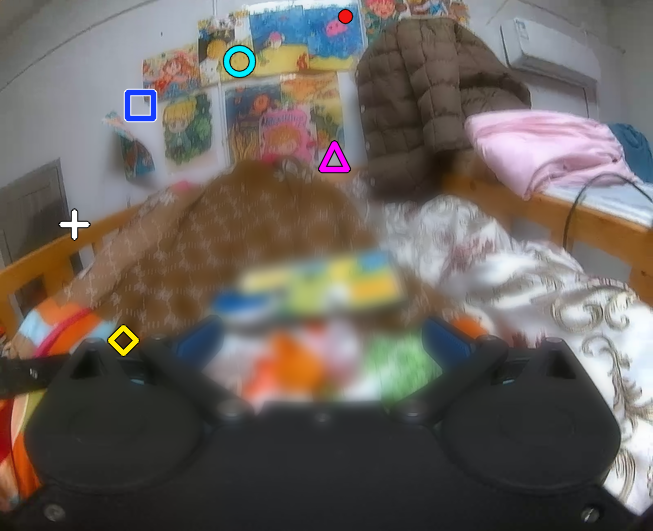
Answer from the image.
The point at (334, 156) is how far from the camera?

50.4 in

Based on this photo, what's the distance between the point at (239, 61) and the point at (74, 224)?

44.8 in

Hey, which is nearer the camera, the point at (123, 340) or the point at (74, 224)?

the point at (123, 340)

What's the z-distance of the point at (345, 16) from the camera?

42.9 in

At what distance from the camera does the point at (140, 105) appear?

41.5 in

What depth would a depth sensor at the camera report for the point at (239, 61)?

42.8 in

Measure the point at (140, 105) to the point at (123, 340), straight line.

47.2 in

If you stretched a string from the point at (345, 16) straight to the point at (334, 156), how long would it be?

28.7 in

